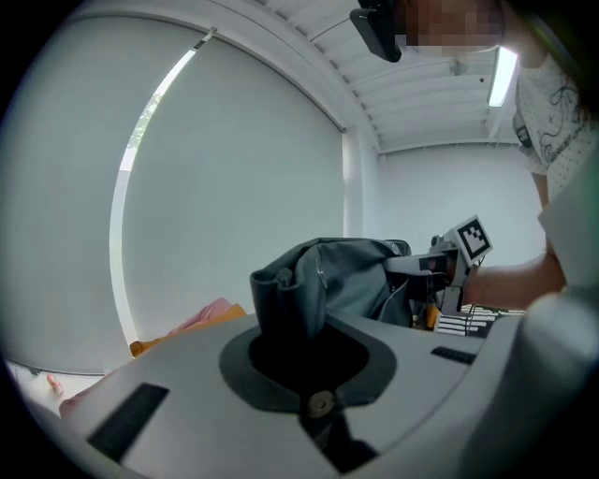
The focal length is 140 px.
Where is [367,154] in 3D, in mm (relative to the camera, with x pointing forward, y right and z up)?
(1658, 907, 1139)

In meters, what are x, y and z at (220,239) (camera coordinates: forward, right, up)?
(0.618, -0.382, -0.004)

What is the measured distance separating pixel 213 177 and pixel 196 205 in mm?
158

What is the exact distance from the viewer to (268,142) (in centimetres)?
78.1

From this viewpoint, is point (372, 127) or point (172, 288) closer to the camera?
point (172, 288)

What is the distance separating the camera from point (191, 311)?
0.506m

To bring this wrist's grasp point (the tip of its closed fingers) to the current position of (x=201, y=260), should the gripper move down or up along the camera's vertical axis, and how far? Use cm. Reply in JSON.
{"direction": "down", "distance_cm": 4.7}

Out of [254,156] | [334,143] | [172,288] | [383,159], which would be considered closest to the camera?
[172,288]

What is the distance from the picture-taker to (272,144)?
2.650 ft

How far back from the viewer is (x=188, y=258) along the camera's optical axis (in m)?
0.511

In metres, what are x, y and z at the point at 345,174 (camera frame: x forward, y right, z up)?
(1.534, 0.529, 0.749)

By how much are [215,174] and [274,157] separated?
1.331ft

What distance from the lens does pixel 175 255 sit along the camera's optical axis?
0.469m

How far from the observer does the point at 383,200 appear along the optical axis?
2177 millimetres

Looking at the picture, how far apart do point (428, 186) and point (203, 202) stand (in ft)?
9.230

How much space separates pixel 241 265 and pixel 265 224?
10.37 inches

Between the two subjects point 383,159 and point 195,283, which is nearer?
point 195,283

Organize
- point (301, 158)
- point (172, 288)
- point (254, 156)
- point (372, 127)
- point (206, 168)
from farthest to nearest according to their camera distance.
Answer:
1. point (372, 127)
2. point (301, 158)
3. point (254, 156)
4. point (206, 168)
5. point (172, 288)

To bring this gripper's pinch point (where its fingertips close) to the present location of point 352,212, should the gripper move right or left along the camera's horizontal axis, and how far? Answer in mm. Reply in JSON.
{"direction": "right", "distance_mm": 558}

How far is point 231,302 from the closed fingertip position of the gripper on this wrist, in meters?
0.716

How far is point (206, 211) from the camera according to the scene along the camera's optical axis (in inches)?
22.13

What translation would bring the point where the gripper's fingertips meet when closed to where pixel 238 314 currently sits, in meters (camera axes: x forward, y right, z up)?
(0.297, -0.213, -0.198)

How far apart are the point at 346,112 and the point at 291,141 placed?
40.70 inches

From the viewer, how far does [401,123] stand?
1485mm

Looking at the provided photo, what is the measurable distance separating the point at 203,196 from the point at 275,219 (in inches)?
16.79

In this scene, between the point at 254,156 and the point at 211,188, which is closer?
the point at 211,188

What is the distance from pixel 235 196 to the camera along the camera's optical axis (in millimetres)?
662
